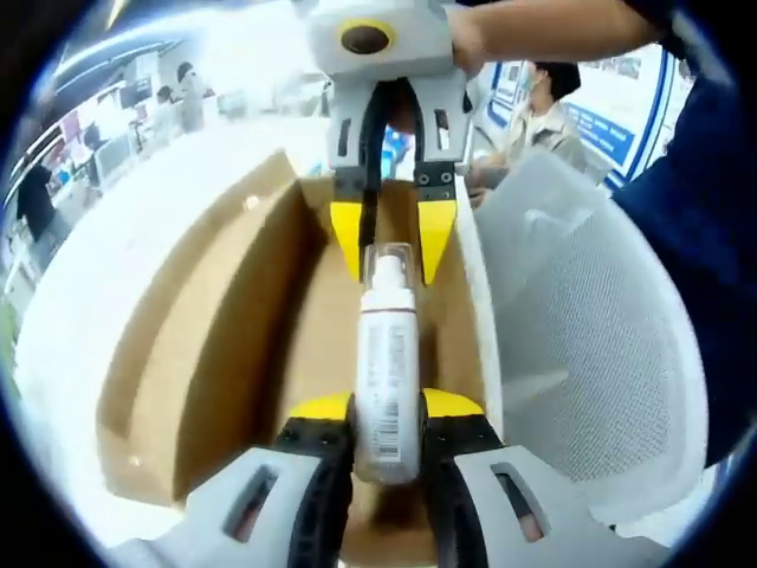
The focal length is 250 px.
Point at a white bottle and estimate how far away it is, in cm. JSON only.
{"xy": [387, 425], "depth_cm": 9.2}
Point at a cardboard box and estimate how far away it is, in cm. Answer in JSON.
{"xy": [240, 331], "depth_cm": 15.0}
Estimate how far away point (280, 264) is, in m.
0.214
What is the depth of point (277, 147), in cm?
52.4
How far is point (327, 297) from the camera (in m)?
0.247
